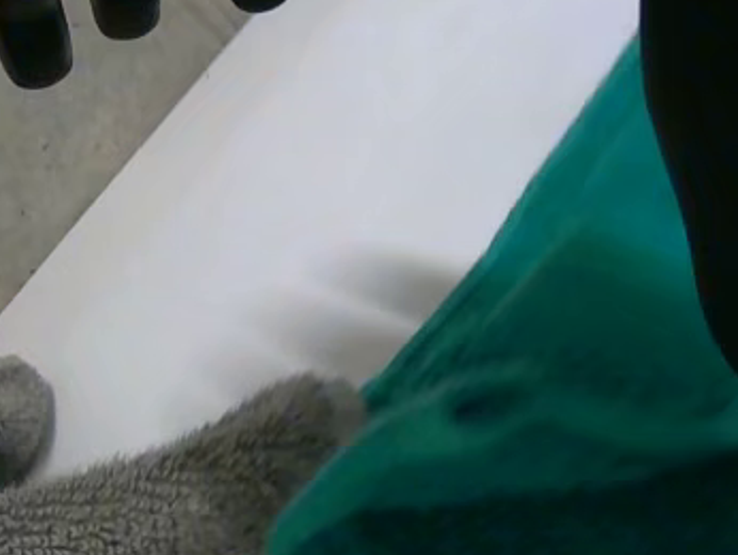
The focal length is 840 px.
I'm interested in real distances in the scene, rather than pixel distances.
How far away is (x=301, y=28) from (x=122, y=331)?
22.8 centimetres

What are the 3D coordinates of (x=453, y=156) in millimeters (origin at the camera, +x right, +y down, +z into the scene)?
(27, -39, 280)

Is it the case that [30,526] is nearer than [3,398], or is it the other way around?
[30,526]

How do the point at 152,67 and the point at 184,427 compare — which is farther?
the point at 152,67

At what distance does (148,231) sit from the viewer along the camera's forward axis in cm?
45.1

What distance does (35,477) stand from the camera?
32.5cm

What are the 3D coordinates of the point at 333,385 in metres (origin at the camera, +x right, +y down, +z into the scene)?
(-0.008, 0.023, 0.179)

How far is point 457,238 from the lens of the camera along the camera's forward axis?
0.247 meters

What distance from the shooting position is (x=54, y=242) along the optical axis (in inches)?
22.69

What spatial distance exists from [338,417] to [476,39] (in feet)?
0.654

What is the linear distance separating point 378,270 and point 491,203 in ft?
0.132

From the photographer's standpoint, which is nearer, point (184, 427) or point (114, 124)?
point (184, 427)

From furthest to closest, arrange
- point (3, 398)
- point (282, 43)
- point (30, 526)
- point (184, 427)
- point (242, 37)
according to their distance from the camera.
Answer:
point (242, 37) > point (282, 43) > point (3, 398) > point (184, 427) > point (30, 526)

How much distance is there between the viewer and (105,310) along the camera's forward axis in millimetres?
411

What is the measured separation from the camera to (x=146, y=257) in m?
0.422

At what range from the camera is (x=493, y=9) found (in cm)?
33.5

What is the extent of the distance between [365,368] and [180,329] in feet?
0.408

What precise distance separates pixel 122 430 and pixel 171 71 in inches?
14.42

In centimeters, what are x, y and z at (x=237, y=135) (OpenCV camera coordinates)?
(-7.1, -7.6, 45.1)

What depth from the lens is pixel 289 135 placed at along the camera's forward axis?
39.8cm

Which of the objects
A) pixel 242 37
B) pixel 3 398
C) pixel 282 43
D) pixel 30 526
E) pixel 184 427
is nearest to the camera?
pixel 30 526

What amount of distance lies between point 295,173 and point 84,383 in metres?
0.133

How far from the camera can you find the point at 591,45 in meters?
0.270
